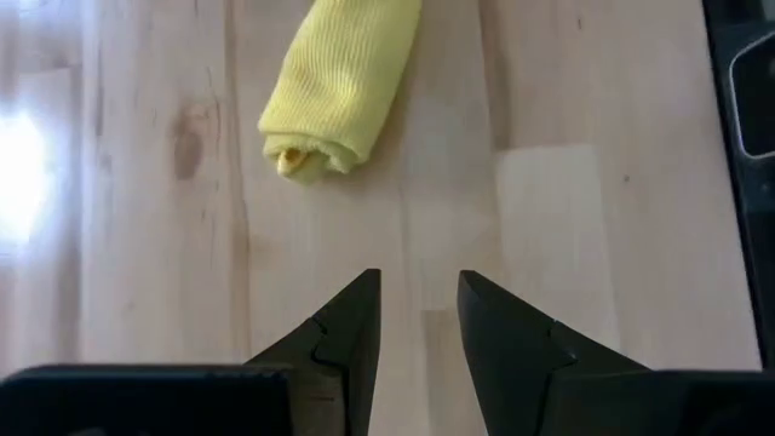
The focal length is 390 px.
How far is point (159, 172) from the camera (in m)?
0.210
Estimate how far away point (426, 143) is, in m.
0.187
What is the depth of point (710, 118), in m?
0.167
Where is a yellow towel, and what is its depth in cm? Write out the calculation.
Position in the image: (327, 109)
Edge pixels: (285, 61), (390, 103)
Size in pixels = sqrt((390 - 285)^2 + (103 - 61)^2) = 113 px
True size ≈ 5.3 cm
Distance = focal length * true size / size in pixels = 390 * 5.3 / 113 = 18.3 cm
